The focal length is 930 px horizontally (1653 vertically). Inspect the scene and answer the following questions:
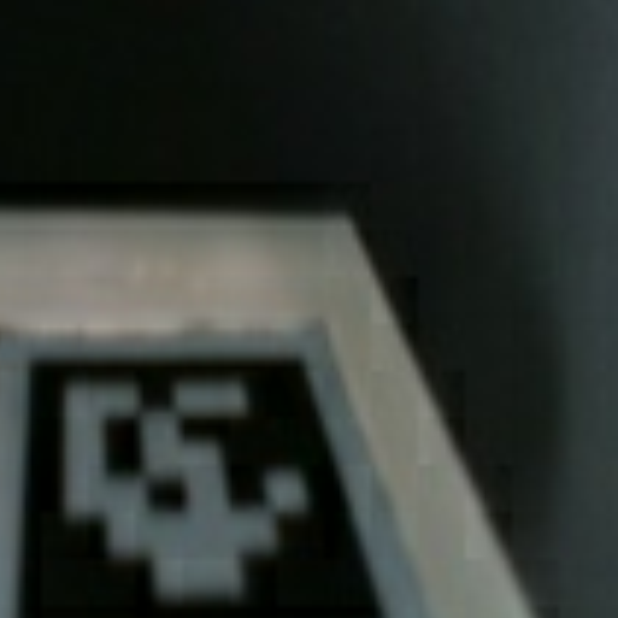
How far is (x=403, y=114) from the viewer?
3.44 inches

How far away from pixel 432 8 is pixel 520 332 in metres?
0.021

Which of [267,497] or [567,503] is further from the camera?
[567,503]

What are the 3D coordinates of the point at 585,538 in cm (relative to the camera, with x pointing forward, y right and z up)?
(10.2, 2.9, -1.3)

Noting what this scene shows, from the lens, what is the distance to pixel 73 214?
80 mm

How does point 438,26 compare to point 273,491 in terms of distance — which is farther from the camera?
point 438,26

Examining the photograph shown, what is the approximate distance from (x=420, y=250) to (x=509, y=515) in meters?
0.020

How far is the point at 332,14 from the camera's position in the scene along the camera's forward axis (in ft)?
0.275

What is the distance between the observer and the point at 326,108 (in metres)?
0.085

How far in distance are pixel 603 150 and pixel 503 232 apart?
10 millimetres

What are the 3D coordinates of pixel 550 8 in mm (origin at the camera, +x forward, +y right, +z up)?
(89, 22, 16)

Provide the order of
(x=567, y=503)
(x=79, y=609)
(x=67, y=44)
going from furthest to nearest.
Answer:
(x=567, y=503)
(x=67, y=44)
(x=79, y=609)

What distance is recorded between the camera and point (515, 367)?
9.6 centimetres

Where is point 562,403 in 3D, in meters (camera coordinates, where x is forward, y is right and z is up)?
(0.098, 0.025, -0.005)

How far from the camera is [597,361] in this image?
98mm

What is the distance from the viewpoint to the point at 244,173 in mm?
84

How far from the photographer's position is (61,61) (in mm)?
78

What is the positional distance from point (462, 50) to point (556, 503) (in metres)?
0.030

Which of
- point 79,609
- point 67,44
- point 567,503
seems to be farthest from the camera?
point 567,503

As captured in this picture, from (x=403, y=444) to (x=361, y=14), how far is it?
3.0 cm

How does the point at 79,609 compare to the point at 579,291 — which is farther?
the point at 579,291

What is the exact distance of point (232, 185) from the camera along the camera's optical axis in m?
0.084
